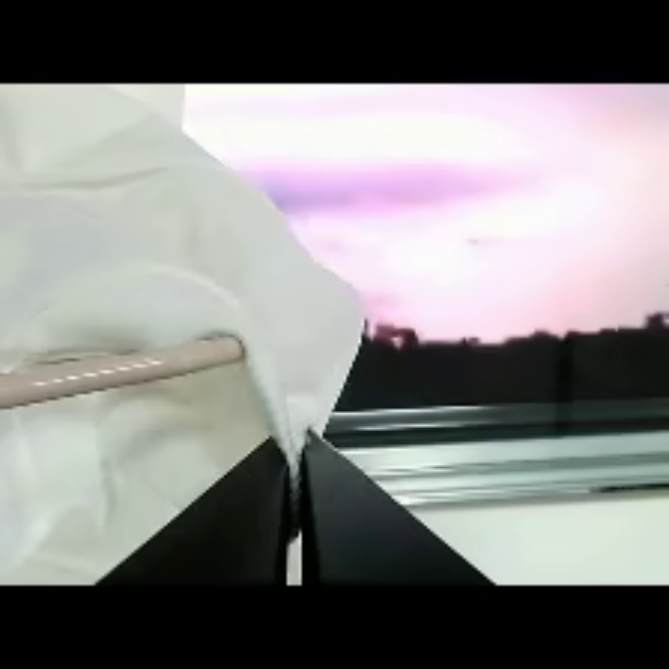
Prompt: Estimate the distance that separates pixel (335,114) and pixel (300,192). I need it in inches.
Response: The 3D distance between pixel (335,114) and pixel (300,192) comes to 2.0in.

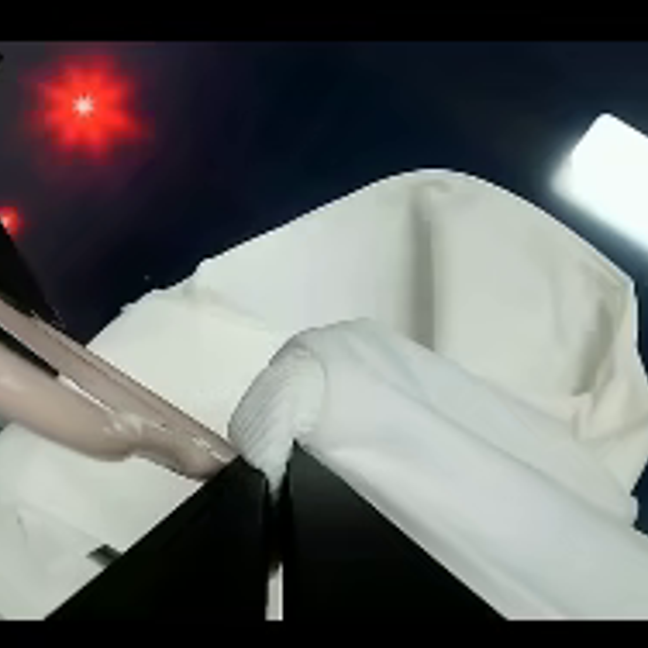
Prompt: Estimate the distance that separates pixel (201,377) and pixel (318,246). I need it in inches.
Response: The 3D distance between pixel (201,377) and pixel (318,246) comes to 4.3in.

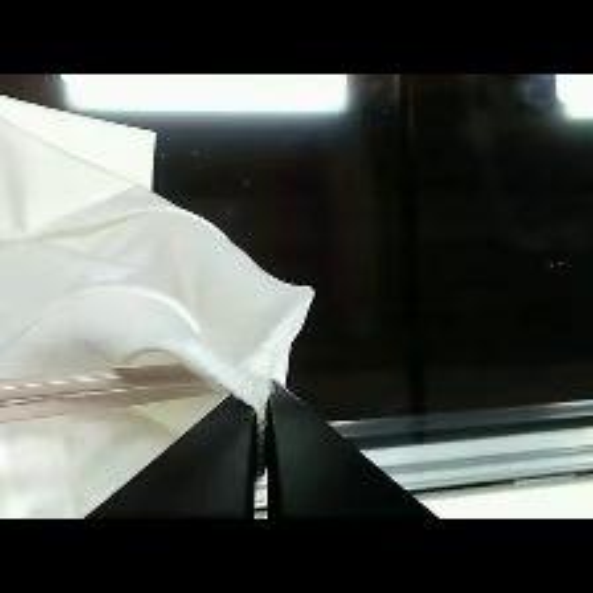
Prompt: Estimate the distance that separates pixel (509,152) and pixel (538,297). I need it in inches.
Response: The 3D distance between pixel (509,152) and pixel (538,297) comes to 5.2in.

